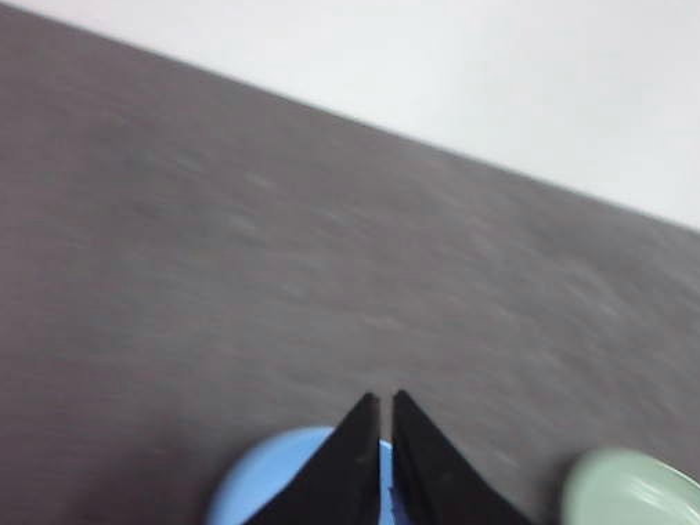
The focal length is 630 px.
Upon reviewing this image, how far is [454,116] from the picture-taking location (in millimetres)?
808

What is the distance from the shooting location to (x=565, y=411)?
52.6cm

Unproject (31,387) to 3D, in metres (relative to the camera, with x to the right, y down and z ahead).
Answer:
(-0.169, 0.067, 0.347)

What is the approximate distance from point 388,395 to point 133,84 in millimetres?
397

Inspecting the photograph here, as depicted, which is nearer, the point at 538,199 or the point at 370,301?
the point at 370,301

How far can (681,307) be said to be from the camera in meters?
0.782

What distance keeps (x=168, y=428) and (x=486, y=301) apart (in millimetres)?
339

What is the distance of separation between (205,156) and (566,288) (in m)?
0.408

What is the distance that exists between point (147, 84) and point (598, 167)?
0.630 metres

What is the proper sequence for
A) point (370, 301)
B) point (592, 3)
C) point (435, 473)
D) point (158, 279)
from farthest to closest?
point (592, 3)
point (370, 301)
point (158, 279)
point (435, 473)

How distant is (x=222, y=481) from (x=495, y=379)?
255 mm

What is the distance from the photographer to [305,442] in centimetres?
32.5

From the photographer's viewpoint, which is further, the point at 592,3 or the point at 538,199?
the point at 538,199

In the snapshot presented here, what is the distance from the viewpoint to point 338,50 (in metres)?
0.722

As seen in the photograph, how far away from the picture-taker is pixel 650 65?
80.6 centimetres

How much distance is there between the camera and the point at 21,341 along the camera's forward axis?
14.36 inches

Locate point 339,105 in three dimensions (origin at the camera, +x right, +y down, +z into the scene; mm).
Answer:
(-12, -192, 769)

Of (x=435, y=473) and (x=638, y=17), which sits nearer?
(x=435, y=473)

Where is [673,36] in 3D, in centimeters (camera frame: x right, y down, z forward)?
(41.2, -28.9, 78.2)

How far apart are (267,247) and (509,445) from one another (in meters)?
0.246

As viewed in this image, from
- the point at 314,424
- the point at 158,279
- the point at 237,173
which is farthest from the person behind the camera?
the point at 237,173

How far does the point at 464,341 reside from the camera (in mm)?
539

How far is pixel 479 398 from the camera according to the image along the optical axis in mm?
490
